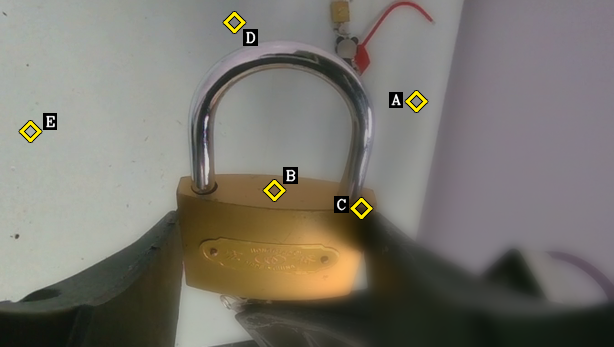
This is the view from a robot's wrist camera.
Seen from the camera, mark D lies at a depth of 0.418 m.
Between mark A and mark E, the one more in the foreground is mark E.
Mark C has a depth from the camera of 0.131 m.
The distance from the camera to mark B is 0.135 m.
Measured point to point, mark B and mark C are 0.030 m apart.
